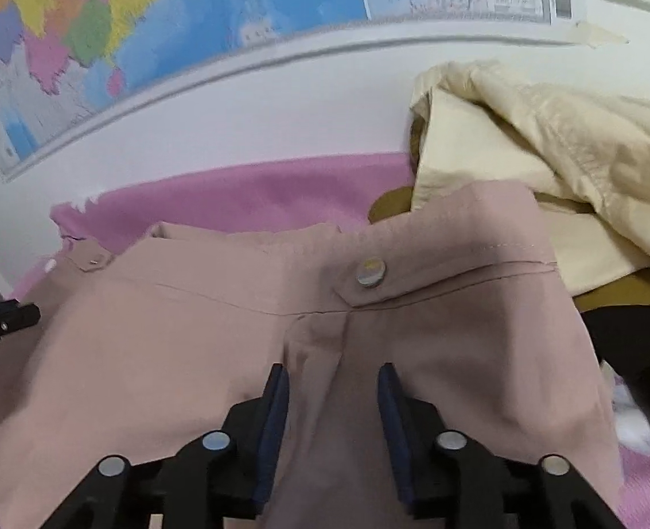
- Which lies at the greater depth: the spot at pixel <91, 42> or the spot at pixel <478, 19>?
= spot at pixel <91, 42>
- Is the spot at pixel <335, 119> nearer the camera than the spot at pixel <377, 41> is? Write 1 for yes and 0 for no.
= 0
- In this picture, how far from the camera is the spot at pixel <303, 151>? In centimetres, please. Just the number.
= 29
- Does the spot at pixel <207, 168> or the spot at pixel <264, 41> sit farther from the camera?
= spot at pixel <207, 168>
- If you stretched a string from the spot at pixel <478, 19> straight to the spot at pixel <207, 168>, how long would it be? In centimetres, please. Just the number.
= 28
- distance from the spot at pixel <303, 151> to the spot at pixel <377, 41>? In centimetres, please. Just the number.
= 11
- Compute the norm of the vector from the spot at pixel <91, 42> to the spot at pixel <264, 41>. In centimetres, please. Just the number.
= 22
